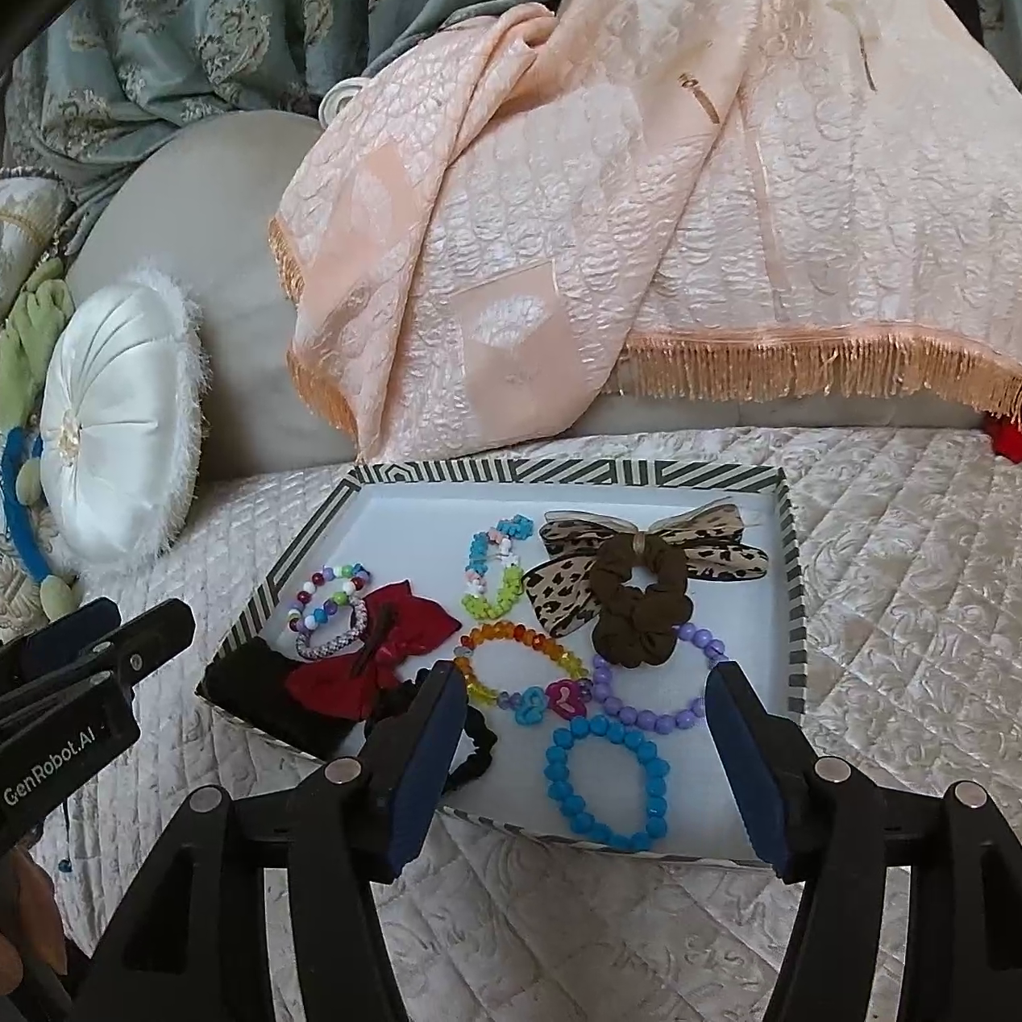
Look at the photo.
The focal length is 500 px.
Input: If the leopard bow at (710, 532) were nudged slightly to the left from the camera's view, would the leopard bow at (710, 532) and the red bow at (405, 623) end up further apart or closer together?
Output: closer together
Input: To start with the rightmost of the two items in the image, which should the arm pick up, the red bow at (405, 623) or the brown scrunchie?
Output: the brown scrunchie
